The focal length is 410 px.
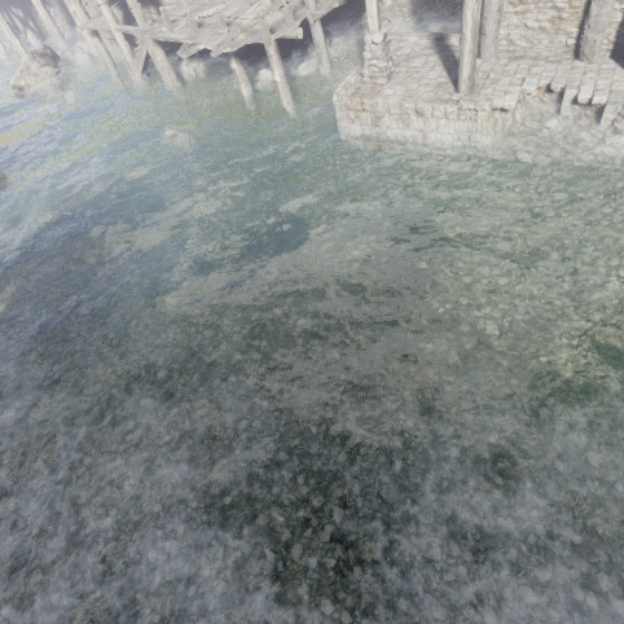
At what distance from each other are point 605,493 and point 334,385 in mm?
4559

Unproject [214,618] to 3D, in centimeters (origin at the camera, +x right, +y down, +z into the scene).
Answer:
(-131, 423, 607)

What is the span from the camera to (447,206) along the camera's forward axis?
33.2 feet

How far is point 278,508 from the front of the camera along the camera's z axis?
22.3 feet

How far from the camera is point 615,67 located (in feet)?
31.6

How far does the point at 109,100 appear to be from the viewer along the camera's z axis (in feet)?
67.0

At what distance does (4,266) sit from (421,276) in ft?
41.3

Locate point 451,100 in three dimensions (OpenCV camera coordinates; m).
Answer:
(3.68, -5.56, 10.35)

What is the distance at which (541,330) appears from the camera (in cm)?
746

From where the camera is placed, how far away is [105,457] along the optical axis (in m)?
8.23

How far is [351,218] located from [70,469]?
320 inches

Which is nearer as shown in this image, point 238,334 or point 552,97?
point 238,334

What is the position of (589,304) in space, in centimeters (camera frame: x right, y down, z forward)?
(536, -14, 749)

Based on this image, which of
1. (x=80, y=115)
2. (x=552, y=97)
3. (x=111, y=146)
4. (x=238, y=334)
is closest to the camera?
(x=238, y=334)

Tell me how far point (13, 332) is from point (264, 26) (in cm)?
1137

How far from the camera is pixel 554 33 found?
1016 cm

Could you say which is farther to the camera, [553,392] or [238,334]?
[238,334]

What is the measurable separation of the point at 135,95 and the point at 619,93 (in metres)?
19.4

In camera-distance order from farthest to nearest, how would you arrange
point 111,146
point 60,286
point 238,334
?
1. point 111,146
2. point 60,286
3. point 238,334

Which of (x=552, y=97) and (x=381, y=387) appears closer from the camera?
(x=381, y=387)

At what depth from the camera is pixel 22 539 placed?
755 centimetres

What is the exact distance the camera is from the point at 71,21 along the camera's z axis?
1129 inches

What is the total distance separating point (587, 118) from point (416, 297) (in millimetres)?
6372
